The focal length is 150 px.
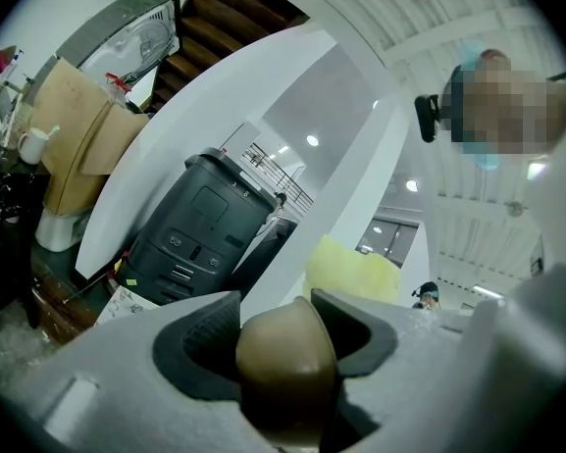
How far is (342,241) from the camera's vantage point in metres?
0.64

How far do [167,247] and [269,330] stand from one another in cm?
75.5

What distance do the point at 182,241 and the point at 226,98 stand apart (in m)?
0.85

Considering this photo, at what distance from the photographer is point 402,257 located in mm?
4687

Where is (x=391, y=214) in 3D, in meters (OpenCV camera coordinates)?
(4.588, -0.485, 5.465)

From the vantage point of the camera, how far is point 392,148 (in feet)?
2.36

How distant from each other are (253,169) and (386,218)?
19.569 ft

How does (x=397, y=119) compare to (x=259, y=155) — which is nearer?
(x=397, y=119)

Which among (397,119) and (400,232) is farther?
(400,232)

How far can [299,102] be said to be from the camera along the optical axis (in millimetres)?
3760

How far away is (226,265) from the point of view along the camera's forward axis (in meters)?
0.80

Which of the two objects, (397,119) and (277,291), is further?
(397,119)

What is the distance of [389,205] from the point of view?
5.58m

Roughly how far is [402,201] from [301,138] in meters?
4.68

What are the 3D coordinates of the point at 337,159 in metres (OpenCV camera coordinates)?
(2.067, -2.498, 5.063)

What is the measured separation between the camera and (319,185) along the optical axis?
642.2 cm

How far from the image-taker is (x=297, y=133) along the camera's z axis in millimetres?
4787
